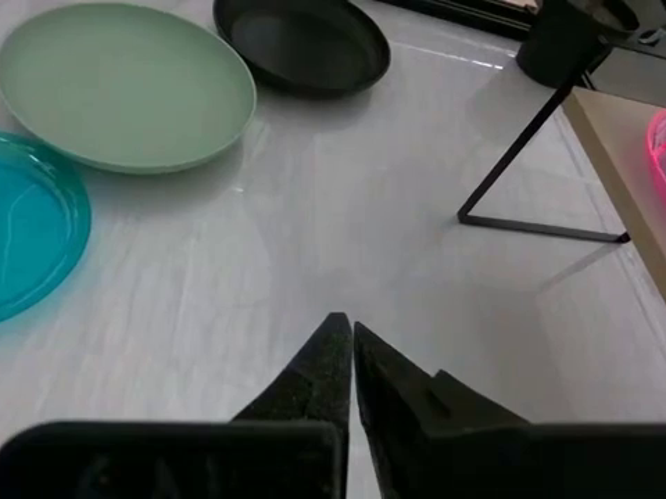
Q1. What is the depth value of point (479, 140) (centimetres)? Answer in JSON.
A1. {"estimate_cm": 50.7}

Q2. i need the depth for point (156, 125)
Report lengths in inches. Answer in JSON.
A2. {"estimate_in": 14.6}

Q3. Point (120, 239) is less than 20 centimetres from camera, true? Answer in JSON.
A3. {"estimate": false}

